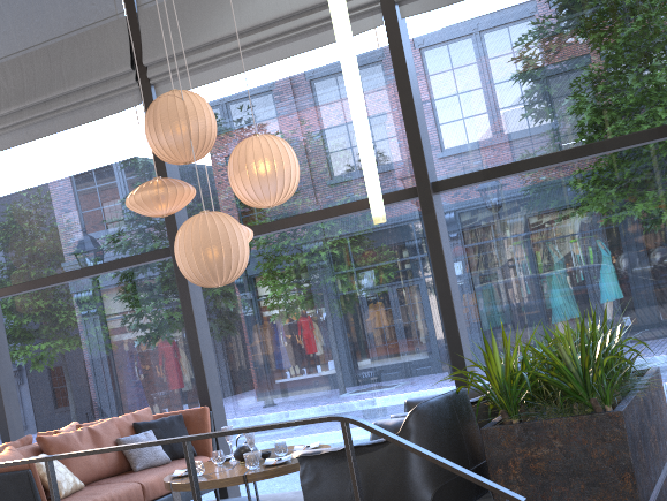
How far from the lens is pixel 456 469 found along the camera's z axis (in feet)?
12.7

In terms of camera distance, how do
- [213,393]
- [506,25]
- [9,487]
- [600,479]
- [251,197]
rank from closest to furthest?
1. [600,479]
2. [9,487]
3. [251,197]
4. [506,25]
5. [213,393]

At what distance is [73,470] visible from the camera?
6.98 metres

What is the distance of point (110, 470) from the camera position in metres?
7.23

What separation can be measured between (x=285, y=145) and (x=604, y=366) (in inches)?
99.0

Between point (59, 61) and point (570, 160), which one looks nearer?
point (570, 160)

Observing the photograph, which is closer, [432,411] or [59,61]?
[432,411]

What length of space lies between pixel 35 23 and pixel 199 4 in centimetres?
160

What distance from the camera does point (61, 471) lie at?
6.60 m

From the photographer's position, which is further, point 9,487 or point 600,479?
point 9,487

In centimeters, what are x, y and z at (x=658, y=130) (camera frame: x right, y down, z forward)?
(205, -75, 670)

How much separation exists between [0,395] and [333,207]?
3510 millimetres

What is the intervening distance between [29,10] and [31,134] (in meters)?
1.02

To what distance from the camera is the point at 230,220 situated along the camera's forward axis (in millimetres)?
6317

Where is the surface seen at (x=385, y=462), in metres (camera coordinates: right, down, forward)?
(0.26, 1.05, 5.06)

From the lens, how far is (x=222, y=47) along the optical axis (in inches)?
307

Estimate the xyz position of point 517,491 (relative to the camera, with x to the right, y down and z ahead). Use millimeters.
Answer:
(924, 1212, 5163)

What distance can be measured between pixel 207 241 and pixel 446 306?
1896 mm

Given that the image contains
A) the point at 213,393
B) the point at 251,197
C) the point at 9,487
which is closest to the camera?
the point at 9,487

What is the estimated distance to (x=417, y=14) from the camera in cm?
726

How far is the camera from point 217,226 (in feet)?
20.4

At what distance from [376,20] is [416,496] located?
3.71 m

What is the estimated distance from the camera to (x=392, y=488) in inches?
198
